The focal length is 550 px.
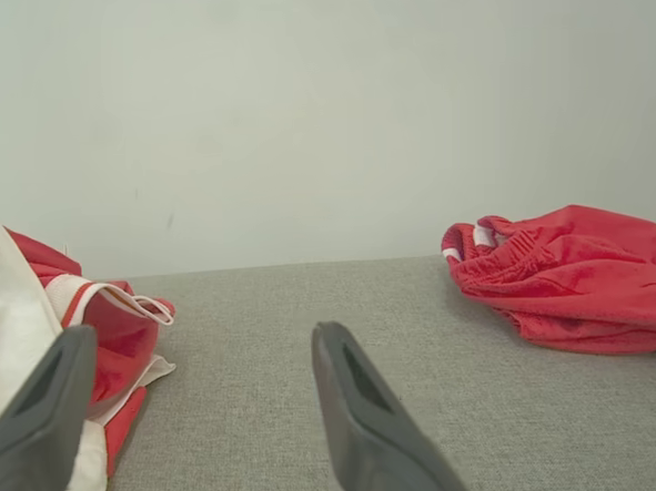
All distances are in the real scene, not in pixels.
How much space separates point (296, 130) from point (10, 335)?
443mm

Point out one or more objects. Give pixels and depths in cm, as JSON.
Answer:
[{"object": "red garment", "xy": [621, 286], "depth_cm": 33.2}]

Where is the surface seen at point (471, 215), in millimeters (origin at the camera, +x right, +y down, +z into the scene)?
(156, -31, 651)

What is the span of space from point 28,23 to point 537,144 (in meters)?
0.54

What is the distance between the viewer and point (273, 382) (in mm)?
295

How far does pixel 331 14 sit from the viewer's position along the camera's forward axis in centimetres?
57.3

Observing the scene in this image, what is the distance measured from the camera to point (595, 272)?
35.4 cm

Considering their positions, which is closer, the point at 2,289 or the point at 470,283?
the point at 2,289

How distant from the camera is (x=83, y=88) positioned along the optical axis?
56.1 cm

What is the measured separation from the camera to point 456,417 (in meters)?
0.27

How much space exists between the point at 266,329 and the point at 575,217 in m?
0.23

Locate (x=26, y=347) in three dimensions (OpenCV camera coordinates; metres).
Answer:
(-0.122, 0.040, 0.198)

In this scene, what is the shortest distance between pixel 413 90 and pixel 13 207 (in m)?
0.46

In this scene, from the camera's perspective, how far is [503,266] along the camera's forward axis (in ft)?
1.13

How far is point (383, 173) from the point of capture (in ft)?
2.05

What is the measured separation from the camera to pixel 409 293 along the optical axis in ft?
1.33

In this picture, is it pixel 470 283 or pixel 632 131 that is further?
pixel 632 131
